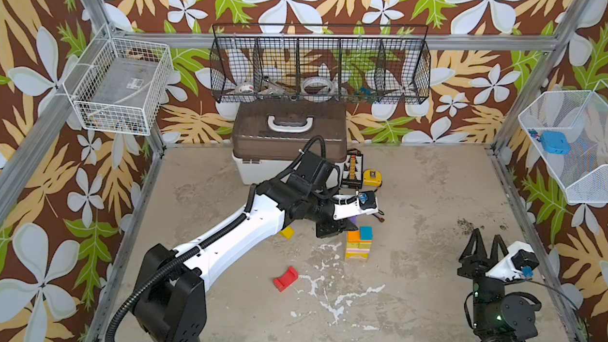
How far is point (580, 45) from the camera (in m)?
0.90
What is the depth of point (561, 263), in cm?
96.4
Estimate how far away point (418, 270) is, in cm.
94.4
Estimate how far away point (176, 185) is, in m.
1.13
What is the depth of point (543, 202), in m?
1.03
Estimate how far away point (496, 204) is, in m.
1.08
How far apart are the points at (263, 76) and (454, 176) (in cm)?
68.1
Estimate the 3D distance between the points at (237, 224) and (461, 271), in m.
0.47
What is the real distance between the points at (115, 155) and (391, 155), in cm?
85.3
